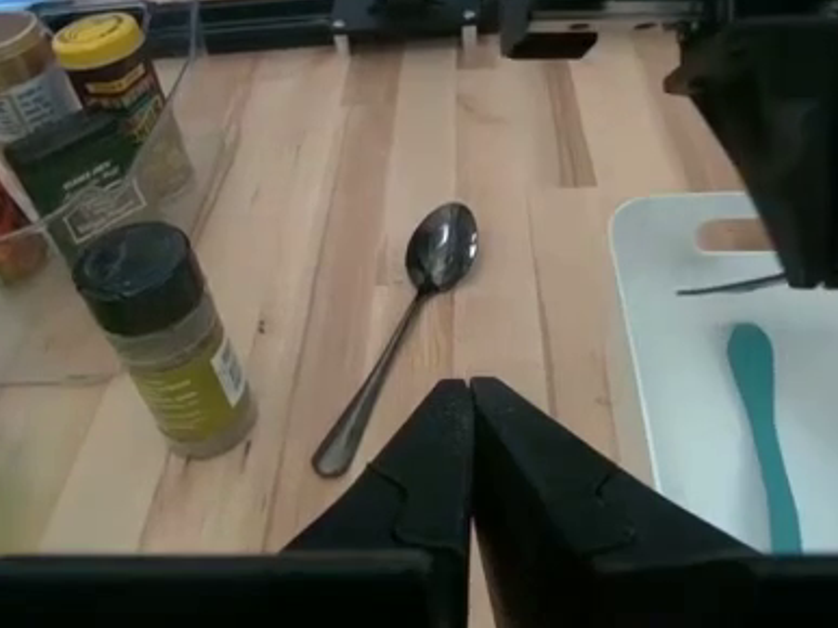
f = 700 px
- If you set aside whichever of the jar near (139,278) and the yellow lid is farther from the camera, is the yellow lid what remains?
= no
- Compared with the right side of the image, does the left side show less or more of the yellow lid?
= more
